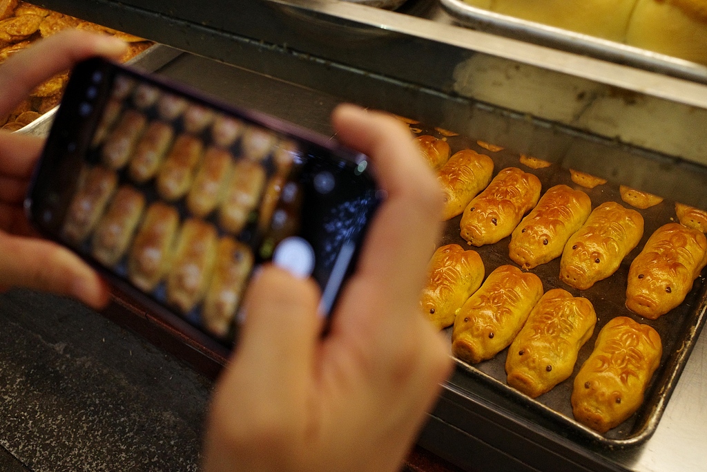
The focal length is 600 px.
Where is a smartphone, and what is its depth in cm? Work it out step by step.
Position in the image: (195, 197)
Opposite edges: (42, 154), (359, 244)
Size in the image = √((359 − 42)² + (244 − 154)²) = 330 px
Physical size ≈ 15.4 cm
Distance = focal length × physical size / size in the image = 600 × 15.4 / 330 = 28.0 cm
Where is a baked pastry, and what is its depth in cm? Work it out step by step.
Position in the image: (615, 374)
Opposite edges: (588, 425), (642, 325)
Size in the image = √((642 − 588)² + (425 − 325)²) = 114 px
Physical size ≈ 8.2 cm
Distance = focal length × physical size / size in the image = 600 × 8.2 / 114 = 43.2 cm
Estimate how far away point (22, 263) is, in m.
0.266
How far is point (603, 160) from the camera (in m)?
0.295
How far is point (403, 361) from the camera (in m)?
0.224
